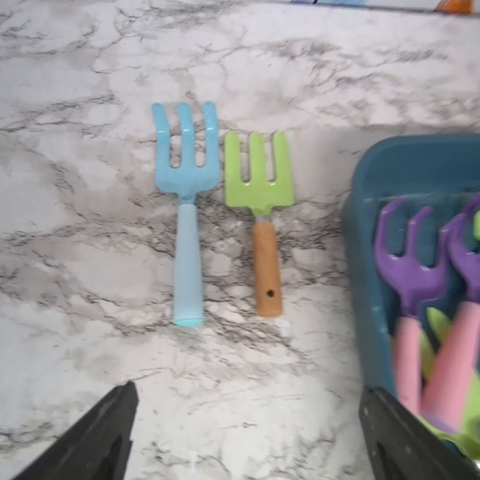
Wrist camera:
end-effector offset to the blue fork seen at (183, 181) (inches; count right and up and forward as positive) = [-2.5, 0.8, 7.9]
